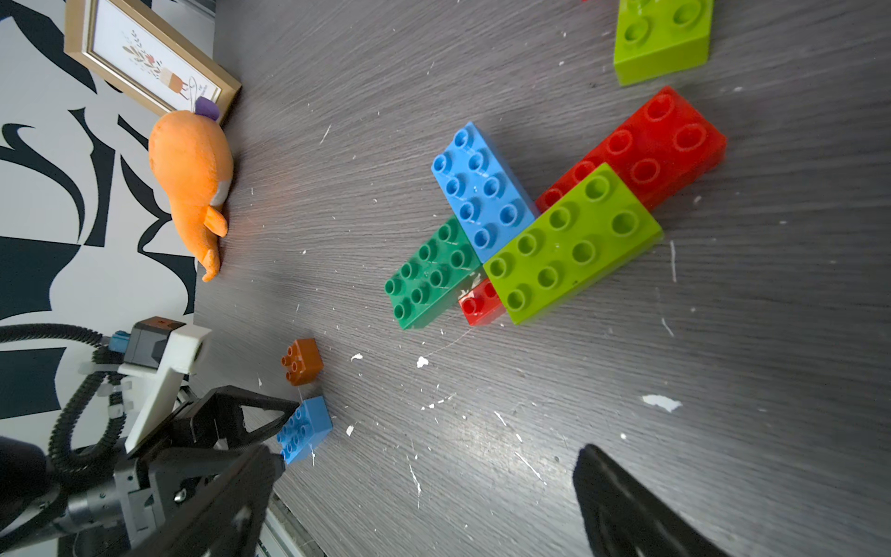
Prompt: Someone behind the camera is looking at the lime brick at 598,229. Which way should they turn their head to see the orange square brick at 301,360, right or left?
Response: left

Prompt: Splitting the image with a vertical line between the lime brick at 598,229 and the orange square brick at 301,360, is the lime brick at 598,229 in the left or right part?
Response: right

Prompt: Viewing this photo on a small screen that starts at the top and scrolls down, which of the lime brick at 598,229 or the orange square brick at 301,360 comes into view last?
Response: the orange square brick

